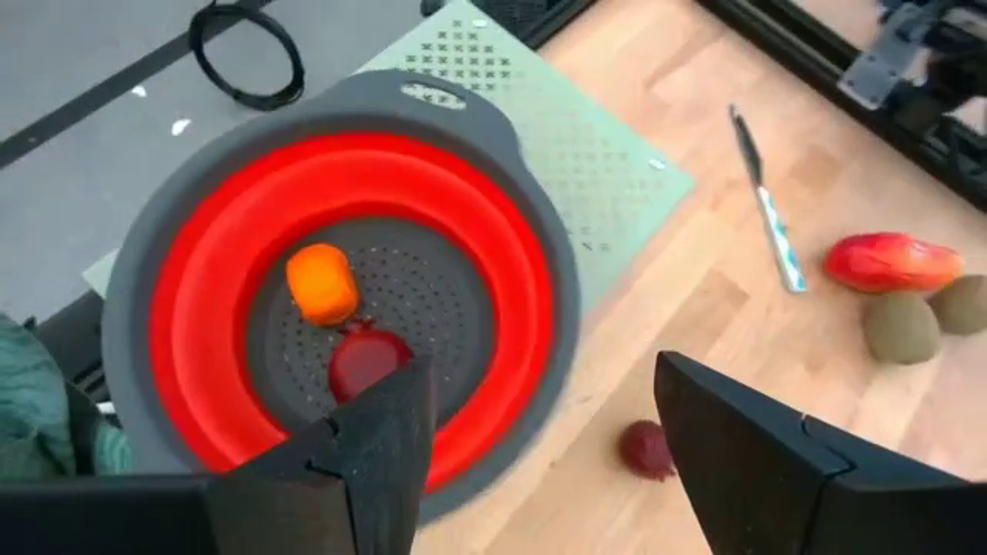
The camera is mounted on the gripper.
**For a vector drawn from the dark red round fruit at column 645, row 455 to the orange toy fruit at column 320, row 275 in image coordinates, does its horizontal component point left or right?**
Left.

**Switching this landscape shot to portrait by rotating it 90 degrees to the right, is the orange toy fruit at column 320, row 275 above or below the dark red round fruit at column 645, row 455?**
Above.

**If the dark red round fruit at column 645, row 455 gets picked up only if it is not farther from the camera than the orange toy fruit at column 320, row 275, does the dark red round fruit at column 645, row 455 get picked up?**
No.

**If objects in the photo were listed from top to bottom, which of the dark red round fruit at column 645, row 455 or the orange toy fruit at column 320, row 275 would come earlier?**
The orange toy fruit.

